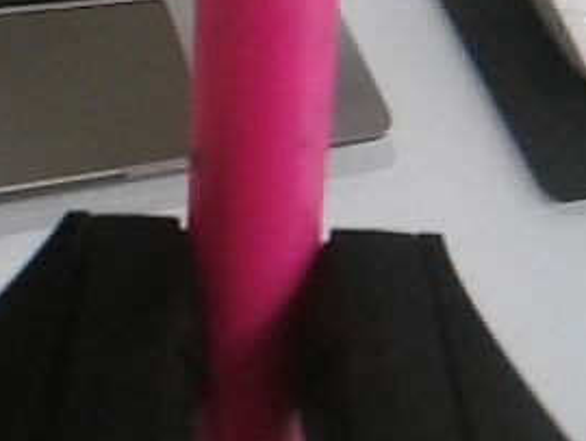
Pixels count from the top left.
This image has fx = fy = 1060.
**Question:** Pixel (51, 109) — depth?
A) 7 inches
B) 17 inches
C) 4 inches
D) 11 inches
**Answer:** B

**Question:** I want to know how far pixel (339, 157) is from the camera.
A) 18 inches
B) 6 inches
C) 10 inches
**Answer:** A

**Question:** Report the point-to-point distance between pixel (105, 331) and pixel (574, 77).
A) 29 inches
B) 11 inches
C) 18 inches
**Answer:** C

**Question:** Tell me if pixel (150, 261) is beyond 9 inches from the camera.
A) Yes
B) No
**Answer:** B

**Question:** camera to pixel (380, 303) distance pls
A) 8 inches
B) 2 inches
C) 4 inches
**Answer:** C

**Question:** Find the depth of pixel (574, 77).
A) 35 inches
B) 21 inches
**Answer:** B

